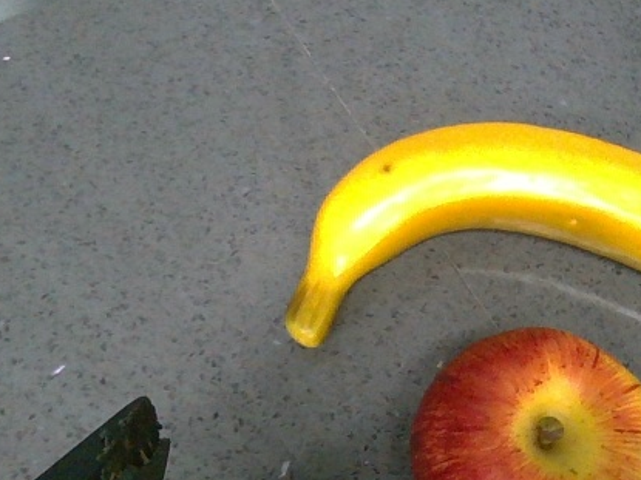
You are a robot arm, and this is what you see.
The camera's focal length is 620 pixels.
If you stood in front of the camera facing into its lens, which hand would be on the side of the apple: left or right? Answer in JSON.
Answer:
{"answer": "left"}
If the hand sits mid-frame, which side of it, left or right, has more room to spare because of the apple? Answer in JSON.
Answer:
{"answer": "left"}
